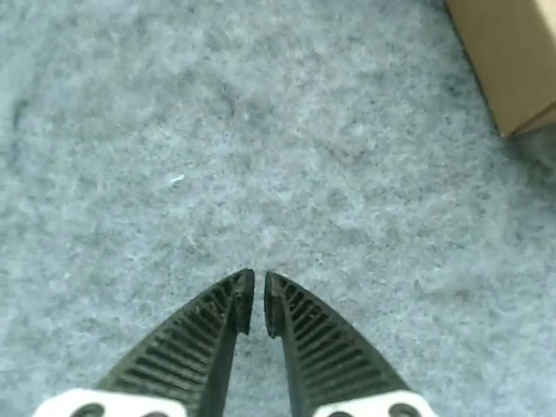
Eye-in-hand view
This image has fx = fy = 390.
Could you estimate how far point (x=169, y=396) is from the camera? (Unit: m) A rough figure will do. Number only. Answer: 0.08
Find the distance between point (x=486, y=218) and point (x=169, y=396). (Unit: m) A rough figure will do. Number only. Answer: 0.11
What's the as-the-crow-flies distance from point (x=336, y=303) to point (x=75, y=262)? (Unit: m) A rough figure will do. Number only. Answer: 0.09
